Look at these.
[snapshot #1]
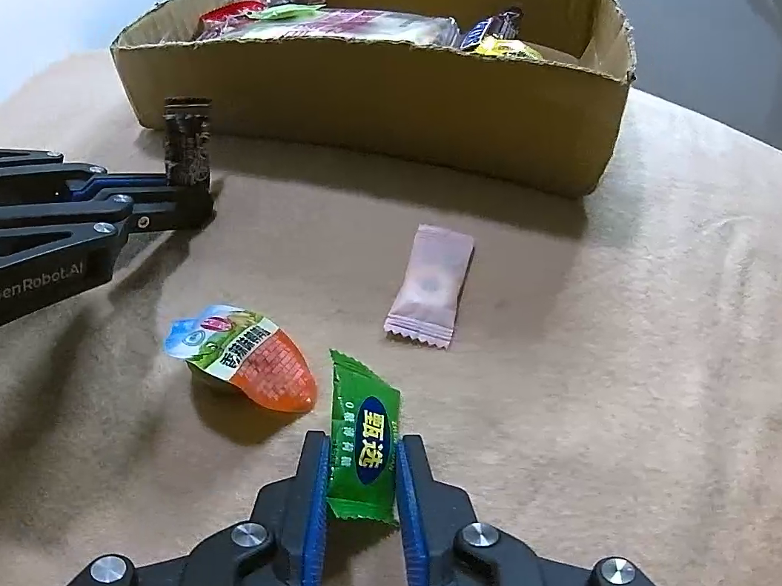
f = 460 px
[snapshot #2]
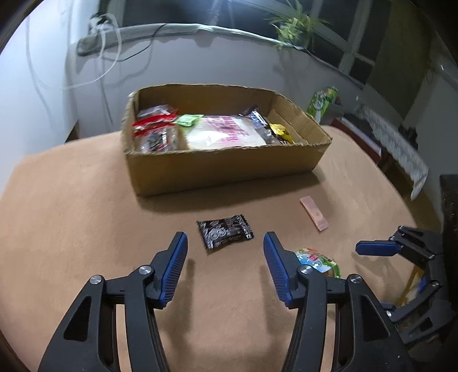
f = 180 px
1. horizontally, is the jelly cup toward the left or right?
right
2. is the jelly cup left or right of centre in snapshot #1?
left
